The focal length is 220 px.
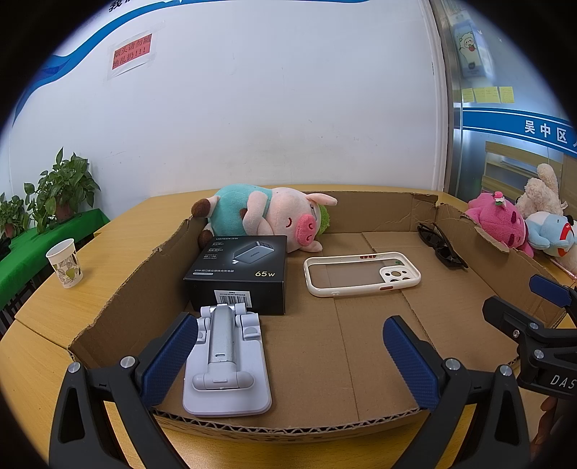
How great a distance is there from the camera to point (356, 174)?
0.838 metres

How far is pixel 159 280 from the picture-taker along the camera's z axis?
187 millimetres

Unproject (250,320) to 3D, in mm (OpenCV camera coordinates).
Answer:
(-35, 64, 191)

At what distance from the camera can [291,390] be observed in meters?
0.146

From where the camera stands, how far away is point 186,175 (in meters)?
0.799

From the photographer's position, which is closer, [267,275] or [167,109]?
[267,275]

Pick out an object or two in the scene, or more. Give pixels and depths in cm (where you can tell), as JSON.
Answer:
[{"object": "black charger box", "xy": [239, 274], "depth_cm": 21.0}, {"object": "paper cup", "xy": [65, 263]}, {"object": "plush pig", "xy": [273, 216], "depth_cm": 28.8}, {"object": "cream phone case", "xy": [360, 274], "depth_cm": 28.3}, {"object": "folded white phone stand", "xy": [225, 360], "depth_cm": 14.7}]

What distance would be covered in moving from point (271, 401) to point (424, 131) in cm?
107.1

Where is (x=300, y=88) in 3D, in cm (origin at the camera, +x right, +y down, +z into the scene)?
(4.2, -59.9, 66.9)

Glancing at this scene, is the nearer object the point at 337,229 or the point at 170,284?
the point at 170,284

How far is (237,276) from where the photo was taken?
0.206 m

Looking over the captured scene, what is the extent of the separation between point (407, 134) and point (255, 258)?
90.0 centimetres

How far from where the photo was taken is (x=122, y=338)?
12.7cm

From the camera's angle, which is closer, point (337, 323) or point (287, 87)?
point (337, 323)

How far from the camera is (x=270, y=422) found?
0.122 metres

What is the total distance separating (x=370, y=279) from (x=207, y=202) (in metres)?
0.234

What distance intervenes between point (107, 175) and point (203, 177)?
0.530 metres

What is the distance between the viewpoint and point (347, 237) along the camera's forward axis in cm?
38.3
